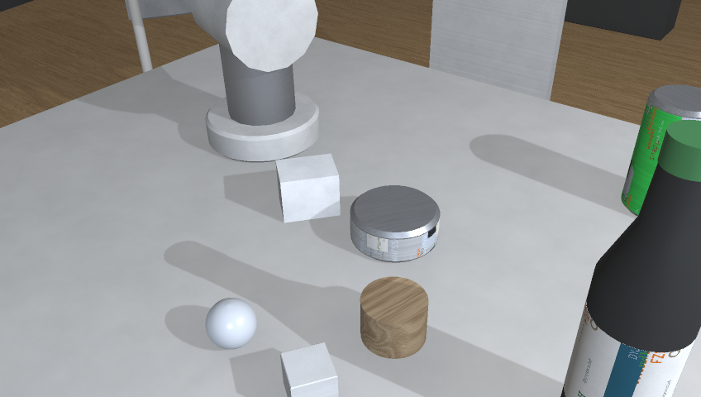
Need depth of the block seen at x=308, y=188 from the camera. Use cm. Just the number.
61
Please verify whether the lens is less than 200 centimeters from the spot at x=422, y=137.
yep
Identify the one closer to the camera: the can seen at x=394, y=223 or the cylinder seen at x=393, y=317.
cylinder
